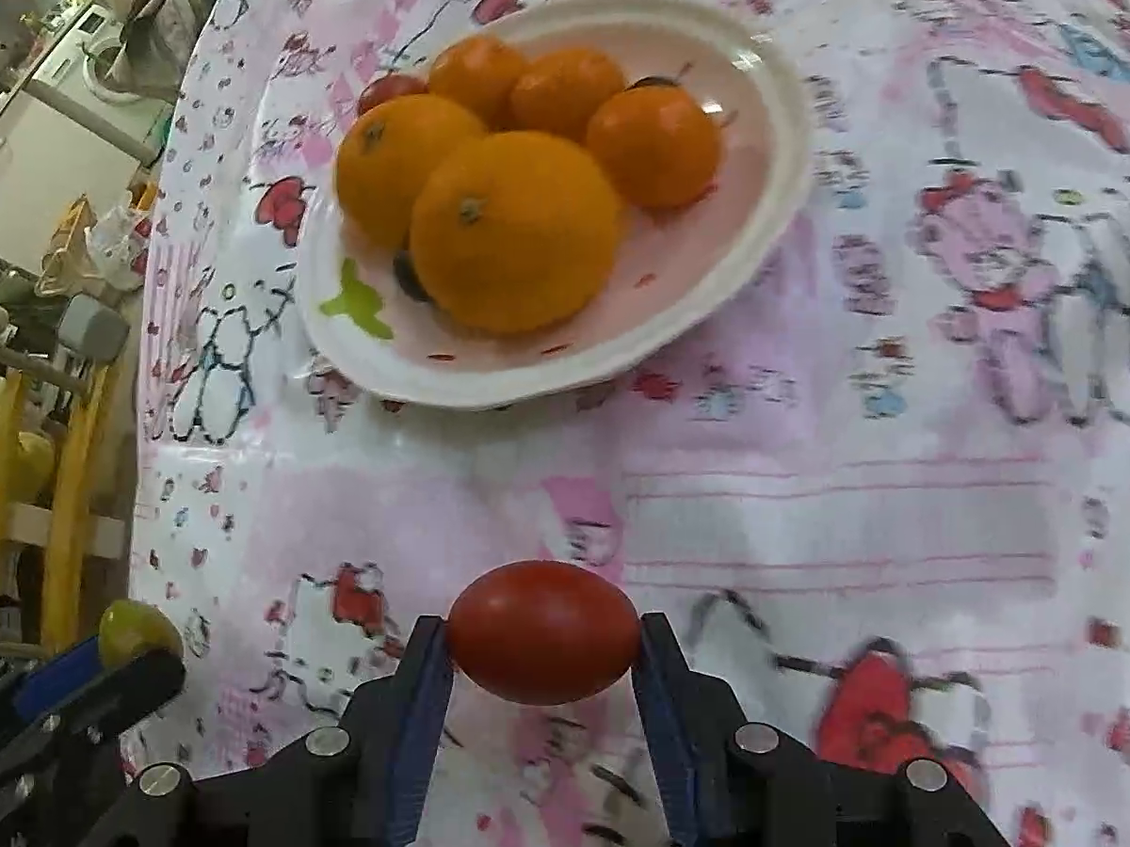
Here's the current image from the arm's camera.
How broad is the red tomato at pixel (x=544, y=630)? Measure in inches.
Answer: 1.6 in.
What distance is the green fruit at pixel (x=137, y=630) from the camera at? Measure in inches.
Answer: 5.8 in.
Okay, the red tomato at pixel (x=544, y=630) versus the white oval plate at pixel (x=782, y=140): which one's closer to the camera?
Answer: The red tomato.
